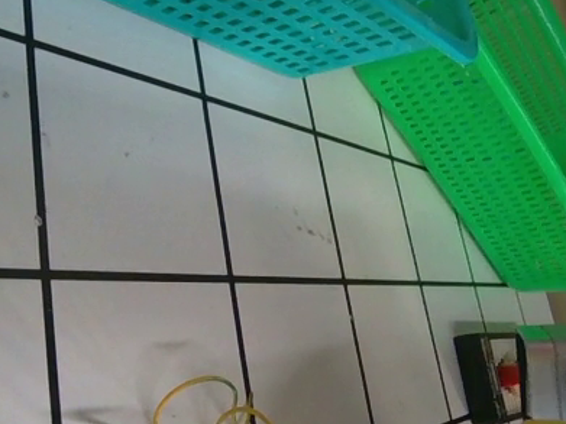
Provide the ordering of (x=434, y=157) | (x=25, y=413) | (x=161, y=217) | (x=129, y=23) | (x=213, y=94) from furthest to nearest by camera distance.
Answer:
(x=434, y=157) > (x=213, y=94) > (x=129, y=23) > (x=161, y=217) > (x=25, y=413)

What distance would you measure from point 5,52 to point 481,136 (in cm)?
33.6

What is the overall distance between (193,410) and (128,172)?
108 mm

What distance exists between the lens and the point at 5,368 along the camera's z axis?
18.3 centimetres

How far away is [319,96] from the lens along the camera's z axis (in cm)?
40.3

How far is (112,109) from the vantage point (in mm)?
256

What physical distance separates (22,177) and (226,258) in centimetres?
10.9

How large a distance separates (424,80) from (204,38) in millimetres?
181

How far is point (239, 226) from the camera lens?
0.30m

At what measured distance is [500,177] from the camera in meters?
0.46

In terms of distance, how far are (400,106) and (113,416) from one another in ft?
1.07

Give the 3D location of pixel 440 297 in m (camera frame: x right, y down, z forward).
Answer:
(0.121, 0.066, 0.455)

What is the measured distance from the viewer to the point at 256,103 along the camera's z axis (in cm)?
34.4

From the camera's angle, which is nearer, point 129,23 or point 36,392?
point 36,392

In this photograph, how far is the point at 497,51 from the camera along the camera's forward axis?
62.8 centimetres

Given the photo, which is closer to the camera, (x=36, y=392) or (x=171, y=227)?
(x=36, y=392)

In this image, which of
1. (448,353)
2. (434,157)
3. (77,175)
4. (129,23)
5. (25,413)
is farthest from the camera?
(434,157)

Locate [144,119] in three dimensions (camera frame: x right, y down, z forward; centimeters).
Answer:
(-6.6, -4.4, 26.9)

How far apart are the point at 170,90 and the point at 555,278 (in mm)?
389

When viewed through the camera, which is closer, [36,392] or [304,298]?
[36,392]

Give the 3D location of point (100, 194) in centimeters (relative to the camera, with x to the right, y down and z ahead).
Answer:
(-7.7, -0.7, 23.6)

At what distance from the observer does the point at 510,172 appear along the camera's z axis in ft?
1.49

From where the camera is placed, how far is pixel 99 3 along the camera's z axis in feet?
0.88
